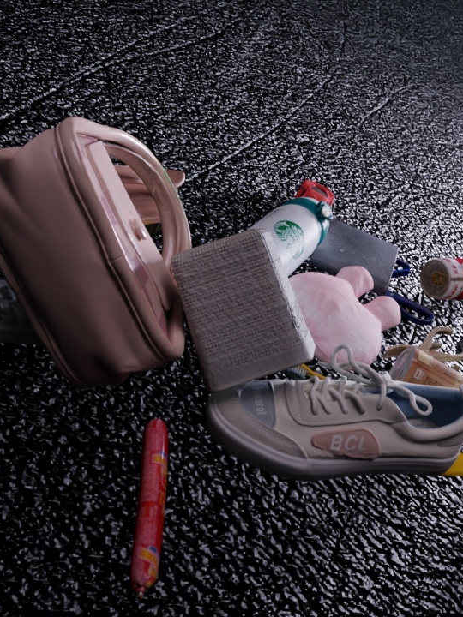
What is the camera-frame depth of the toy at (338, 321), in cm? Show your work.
Edges: (299, 307), (400, 308)
Real span parallel to the image plane ≈ 10.4 cm
Span in pixels = √((400 − 299)² + (308 − 307)²) = 101 px
Focal length ≈ 790 px
Depth = focal length × real span ÷ span in pixels = 790 × 10.4 ÷ 101 = 81.3 cm
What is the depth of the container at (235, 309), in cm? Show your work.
Edges: (219, 239), (265, 376)
Real span parallel to the image plane ≈ 12.1 cm
Span in pixels = √((265 − 219)² + (376 − 239)²) = 145 px
Depth = focal length × real span ÷ span in pixels = 790 × 12.1 ÷ 145 = 65.9 cm
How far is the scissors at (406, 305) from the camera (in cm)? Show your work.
Edges: (311, 258), (422, 325)
Real span parallel to the image plane ≈ 15.6 cm
Span in pixels = √((422 − 311)² + (325 − 258)²) = 130 px
Depth = focal length × real span ÷ span in pixels = 790 × 15.6 ÷ 130 = 94.8 cm
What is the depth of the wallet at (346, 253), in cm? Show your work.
Edges: (318, 245), (391, 277)
Real span parallel to the image plane ≈ 9.6 cm
Span in pixels = √((391 − 318)² + (277 − 245)²) = 80 px
Depth = focal length × real span ÷ span in pixels = 790 × 9.6 ÷ 80 = 94.8 cm
